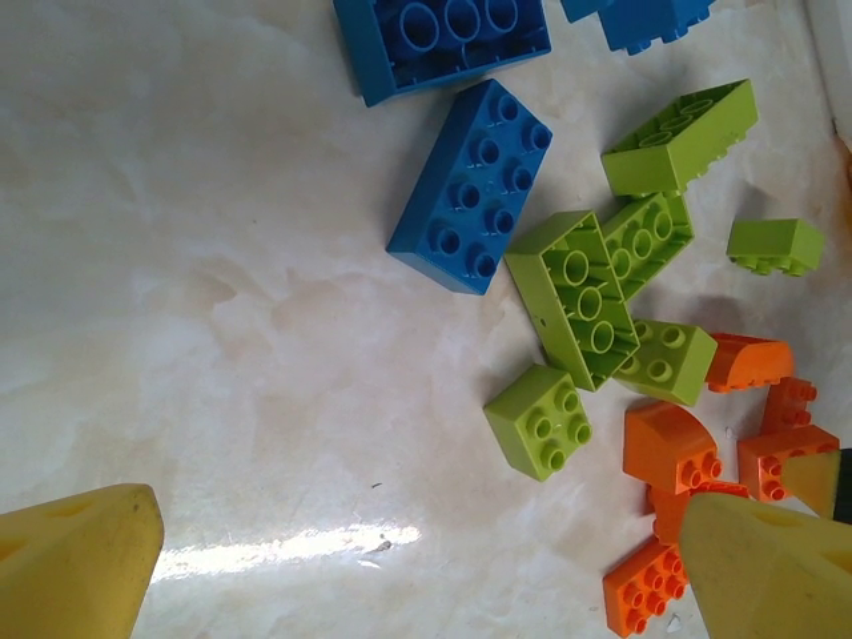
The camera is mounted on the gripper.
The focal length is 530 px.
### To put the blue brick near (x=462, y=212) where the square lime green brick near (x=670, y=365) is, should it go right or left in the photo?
right

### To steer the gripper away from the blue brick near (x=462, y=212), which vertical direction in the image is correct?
down

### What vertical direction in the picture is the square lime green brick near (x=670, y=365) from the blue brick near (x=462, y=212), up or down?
down

